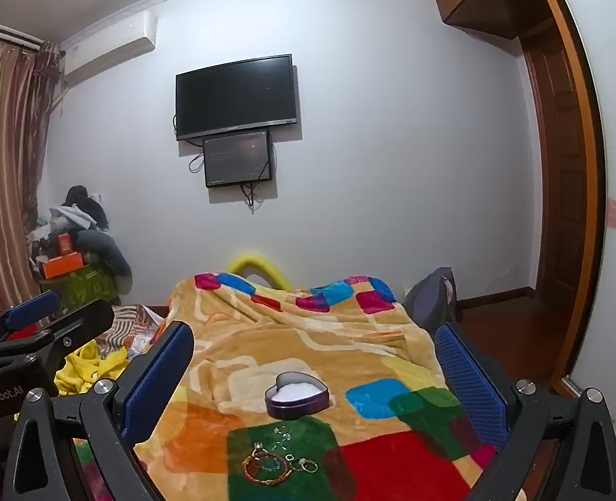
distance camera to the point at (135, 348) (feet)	2.6
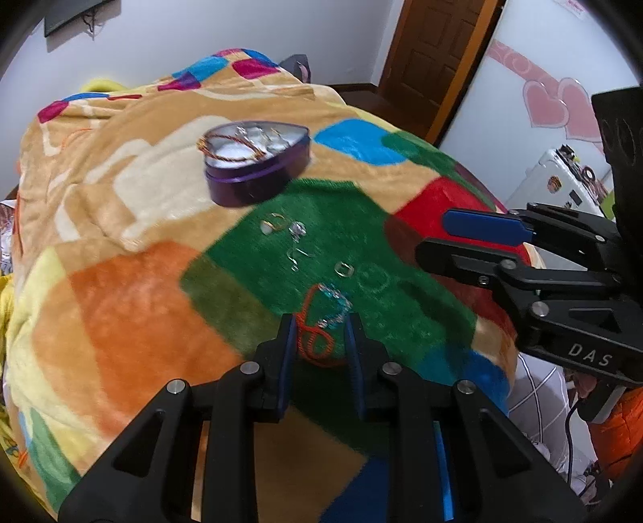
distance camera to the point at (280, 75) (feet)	1.7
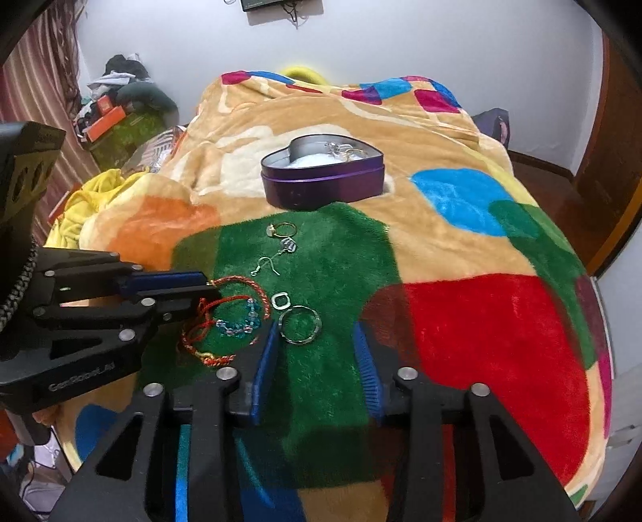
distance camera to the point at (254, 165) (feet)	0.9
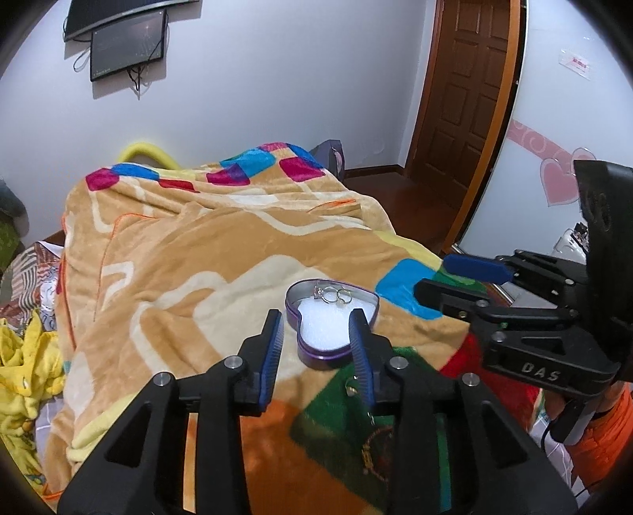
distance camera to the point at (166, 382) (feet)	0.2
